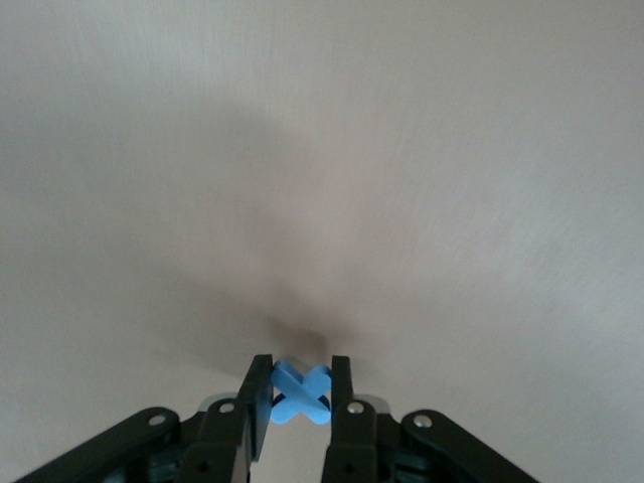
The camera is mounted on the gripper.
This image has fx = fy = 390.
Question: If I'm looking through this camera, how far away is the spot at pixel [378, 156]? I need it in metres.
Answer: 0.154 metres.

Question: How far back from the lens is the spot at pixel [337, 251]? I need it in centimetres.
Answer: 16.1 centimetres.

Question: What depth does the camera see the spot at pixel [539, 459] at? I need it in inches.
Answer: 6.9 inches.

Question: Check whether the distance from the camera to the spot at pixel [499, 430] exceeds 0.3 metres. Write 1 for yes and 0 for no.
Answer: 0

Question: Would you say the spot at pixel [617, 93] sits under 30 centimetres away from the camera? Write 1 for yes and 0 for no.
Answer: 1

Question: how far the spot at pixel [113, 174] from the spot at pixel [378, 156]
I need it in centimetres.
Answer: 10.7 centimetres.

